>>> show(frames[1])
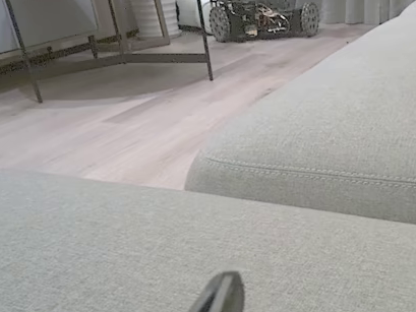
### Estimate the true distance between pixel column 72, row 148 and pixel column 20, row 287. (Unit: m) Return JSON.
{"estimate_m": 1.48}

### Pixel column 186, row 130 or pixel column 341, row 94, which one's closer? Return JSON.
{"estimate": "pixel column 341, row 94"}

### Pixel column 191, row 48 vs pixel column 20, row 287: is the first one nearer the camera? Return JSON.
{"estimate": false}

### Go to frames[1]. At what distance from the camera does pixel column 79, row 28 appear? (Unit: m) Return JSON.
{"estimate_m": 2.94}

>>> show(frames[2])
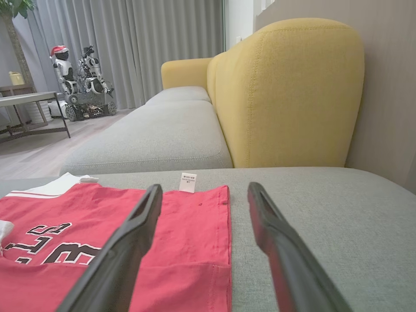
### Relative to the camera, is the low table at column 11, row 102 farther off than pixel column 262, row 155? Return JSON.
{"estimate": true}

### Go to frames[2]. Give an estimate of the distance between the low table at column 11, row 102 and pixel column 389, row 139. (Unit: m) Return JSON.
{"estimate_m": 2.48}

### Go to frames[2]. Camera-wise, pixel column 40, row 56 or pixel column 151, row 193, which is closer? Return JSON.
{"estimate": "pixel column 151, row 193"}

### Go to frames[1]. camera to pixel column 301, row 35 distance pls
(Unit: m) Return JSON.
{"estimate_m": 3.32}

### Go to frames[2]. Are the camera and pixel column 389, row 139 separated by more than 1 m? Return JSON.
{"estimate": false}

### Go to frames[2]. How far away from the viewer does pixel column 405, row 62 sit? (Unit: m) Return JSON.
{"estimate_m": 0.45}

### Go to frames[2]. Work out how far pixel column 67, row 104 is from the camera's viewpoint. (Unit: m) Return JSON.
{"estimate_m": 3.07}

